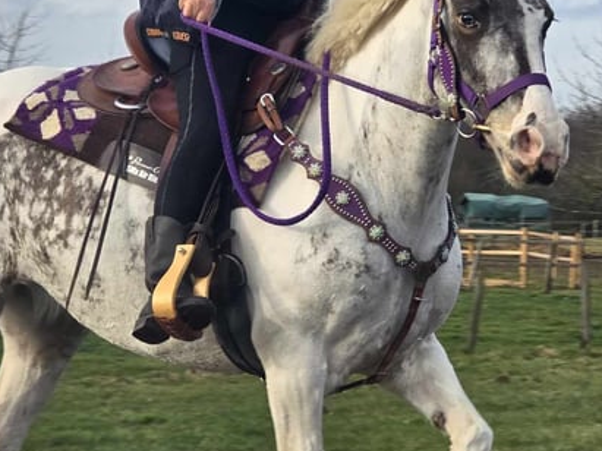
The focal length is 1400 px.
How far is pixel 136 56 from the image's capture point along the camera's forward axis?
5617 millimetres

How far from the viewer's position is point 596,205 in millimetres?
38823

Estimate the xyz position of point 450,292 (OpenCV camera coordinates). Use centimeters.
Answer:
(54, 24, 501)

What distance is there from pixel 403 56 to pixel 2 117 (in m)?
2.09

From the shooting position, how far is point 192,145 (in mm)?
5086

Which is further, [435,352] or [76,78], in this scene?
[76,78]

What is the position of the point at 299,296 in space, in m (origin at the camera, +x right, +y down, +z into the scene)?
(0.00, 0.25, 4.85)

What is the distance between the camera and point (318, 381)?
15.9 ft

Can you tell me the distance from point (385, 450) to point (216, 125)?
6958 millimetres

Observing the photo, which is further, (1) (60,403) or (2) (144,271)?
(1) (60,403)

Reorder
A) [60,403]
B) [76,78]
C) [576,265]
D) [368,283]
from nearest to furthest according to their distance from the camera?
1. [368,283]
2. [76,78]
3. [60,403]
4. [576,265]

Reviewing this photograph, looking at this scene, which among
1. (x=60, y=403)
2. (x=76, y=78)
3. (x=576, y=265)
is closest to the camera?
(x=76, y=78)

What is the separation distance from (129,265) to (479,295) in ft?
48.4

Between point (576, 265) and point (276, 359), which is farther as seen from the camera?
point (576, 265)

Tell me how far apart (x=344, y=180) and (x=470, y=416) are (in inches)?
38.1

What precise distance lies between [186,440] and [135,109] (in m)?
7.01

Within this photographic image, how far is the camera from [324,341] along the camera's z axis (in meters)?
4.85

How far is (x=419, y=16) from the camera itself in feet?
15.9

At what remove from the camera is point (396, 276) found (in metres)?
4.85

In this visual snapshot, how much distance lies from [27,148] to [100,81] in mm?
437

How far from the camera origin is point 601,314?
95.0 ft

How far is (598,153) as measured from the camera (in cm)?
3839

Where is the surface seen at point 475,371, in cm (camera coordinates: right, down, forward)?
(221, 185, 1771)
